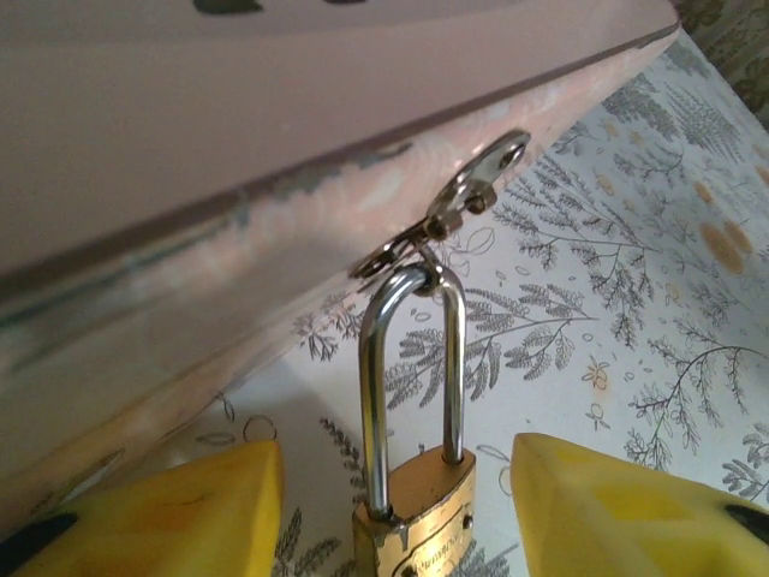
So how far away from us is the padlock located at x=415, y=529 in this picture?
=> about 8.8cm
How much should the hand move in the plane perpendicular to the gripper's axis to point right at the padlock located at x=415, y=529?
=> right by 0.3cm and down by 0.8cm
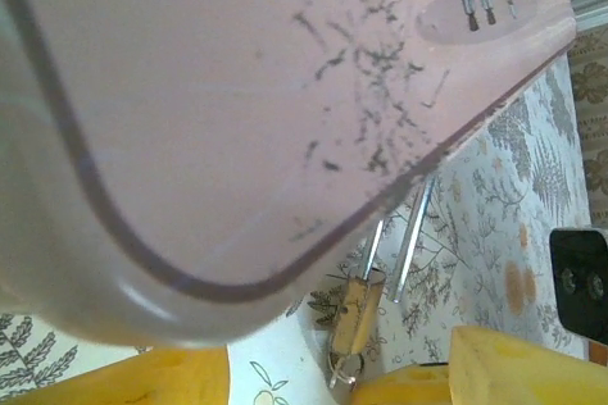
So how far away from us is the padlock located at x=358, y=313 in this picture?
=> about 18.1cm
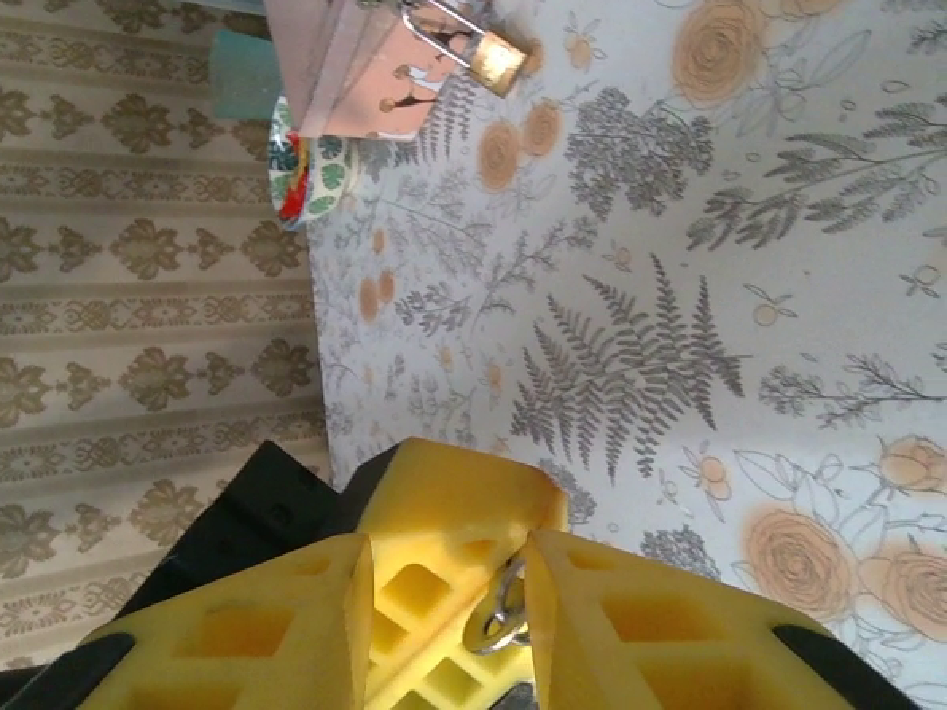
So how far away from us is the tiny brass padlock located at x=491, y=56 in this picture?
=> about 33.0cm
